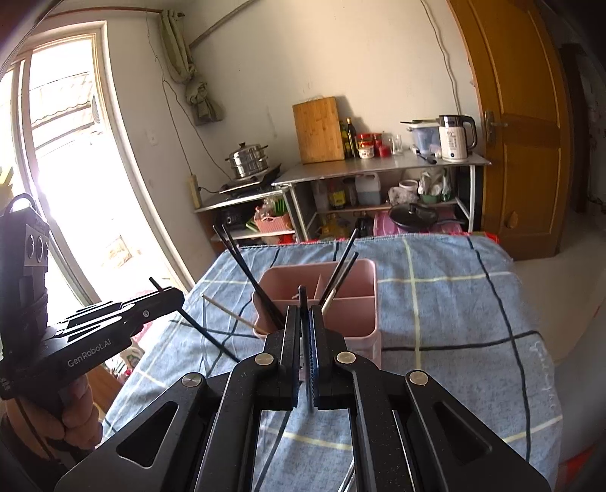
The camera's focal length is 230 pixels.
Question: Pixel x=430, y=291 and pixel x=397, y=232: how much farther off is the second one? (in meters) Tell me briefly.
Answer: Along the optical axis, pixel x=397, y=232 is offset behind pixel x=430, y=291 by 0.90 m.

Question: Can you tell me whether pixel x=272, y=319 or pixel x=340, y=217 is closer to the camera? Tell me briefly.
Answer: Of pixel x=340, y=217 and pixel x=272, y=319, the one nearer the lens is pixel x=272, y=319.

Question: Next: pixel x=166, y=167 or pixel x=397, y=410, which is closer to the camera? Tell me briefly.
Answer: Checking pixel x=166, y=167 against pixel x=397, y=410, the one with less depth is pixel x=397, y=410.

Question: Pixel x=251, y=91 closer than 0.6 m to the lens?
Answer: Nope.

Question: In the actual world, pixel x=340, y=217 is how far from pixel x=397, y=232? (in meters) Tell me briefly.
Answer: distance from pixel x=340, y=217 to pixel x=397, y=232 is roughly 0.50 m

